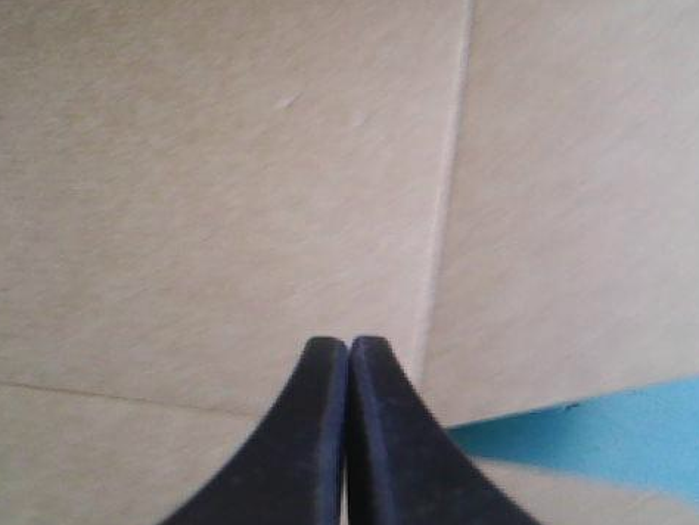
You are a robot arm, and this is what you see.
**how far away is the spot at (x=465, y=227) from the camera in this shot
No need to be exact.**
~30 centimeters

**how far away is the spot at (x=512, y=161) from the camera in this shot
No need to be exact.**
~30 centimeters

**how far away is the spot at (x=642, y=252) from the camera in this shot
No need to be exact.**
~29 centimeters

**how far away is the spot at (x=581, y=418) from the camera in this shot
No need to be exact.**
~30 centimeters

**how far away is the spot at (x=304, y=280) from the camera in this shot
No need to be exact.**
~30 centimeters

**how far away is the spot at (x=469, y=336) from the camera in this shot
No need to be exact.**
~28 centimeters

